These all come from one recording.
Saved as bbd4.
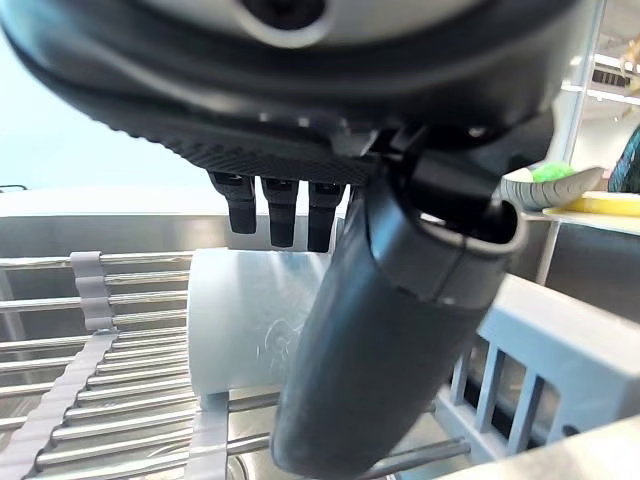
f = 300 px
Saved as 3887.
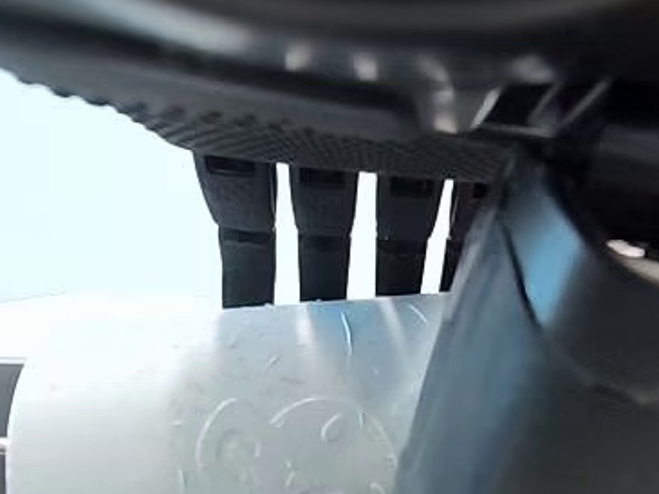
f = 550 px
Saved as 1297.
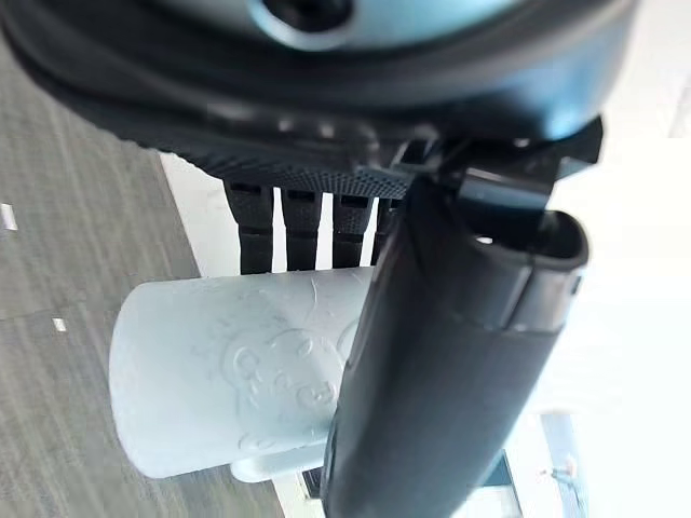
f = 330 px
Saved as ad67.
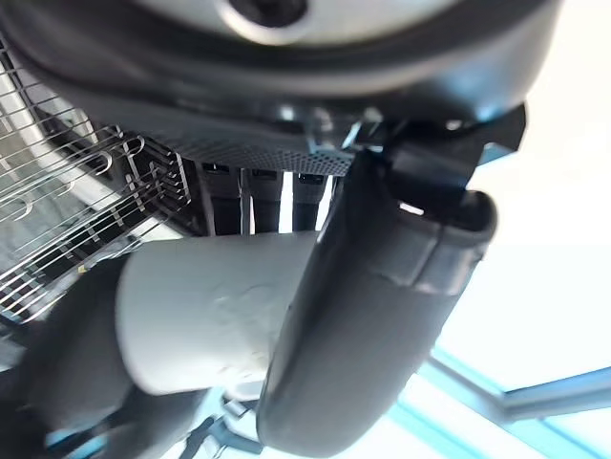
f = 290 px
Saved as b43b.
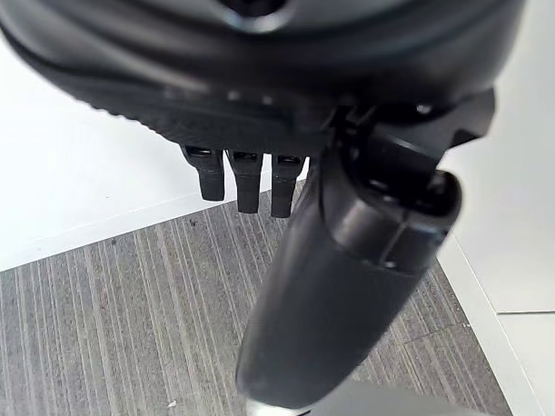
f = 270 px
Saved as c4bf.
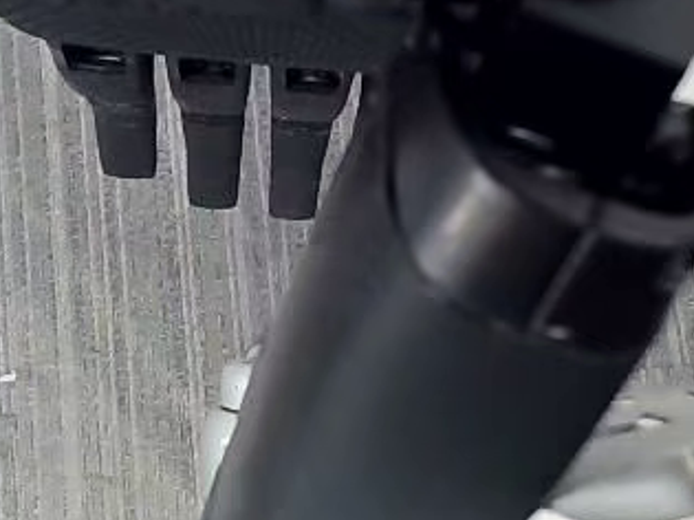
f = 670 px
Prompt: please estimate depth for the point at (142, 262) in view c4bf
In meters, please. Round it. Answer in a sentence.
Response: It's 0.57 metres away.

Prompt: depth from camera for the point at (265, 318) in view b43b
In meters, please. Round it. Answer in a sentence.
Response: I'd estimate 0.07 metres.

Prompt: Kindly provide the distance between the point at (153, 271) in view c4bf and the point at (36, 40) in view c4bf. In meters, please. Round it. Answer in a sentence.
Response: That's roughly 0.23 metres.

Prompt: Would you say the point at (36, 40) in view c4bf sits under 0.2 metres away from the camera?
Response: no

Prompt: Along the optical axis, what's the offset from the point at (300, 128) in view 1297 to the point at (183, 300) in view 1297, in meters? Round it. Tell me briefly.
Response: 0.06 metres farther.

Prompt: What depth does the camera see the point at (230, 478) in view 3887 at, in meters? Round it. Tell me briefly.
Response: Maybe 0.10 metres.

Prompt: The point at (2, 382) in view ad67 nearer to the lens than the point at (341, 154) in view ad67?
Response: no

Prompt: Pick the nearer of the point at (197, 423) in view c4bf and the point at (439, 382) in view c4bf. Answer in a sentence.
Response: Pretty sure it's the point at (439, 382) in view c4bf.

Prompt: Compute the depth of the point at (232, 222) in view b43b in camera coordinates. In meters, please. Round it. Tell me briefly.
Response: Maybe 0.62 metres.

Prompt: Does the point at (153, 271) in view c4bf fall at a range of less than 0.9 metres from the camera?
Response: yes

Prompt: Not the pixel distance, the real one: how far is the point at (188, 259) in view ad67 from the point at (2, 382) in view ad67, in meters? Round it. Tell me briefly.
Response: Just about 0.07 metres.

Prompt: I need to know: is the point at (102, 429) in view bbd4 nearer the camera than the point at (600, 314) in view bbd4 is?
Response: no

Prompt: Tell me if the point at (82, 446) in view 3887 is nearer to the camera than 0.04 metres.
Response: no

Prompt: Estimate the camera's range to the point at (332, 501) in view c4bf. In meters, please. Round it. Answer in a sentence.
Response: It's roughly 0.07 metres from the lens.

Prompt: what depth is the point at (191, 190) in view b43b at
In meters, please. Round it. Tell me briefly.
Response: Around 0.60 metres.

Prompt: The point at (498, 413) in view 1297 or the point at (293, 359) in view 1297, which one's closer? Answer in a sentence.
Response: The point at (498, 413) in view 1297 is closer to the camera.

